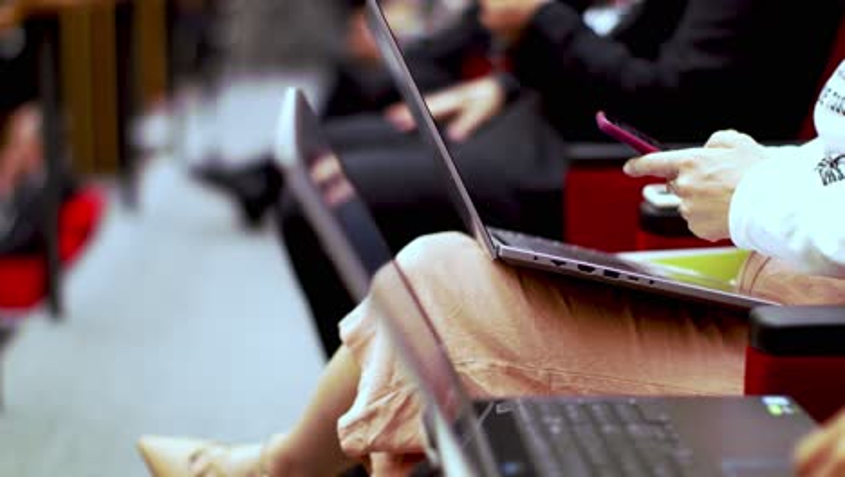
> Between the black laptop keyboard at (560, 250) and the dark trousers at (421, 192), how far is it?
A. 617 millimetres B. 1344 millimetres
A.
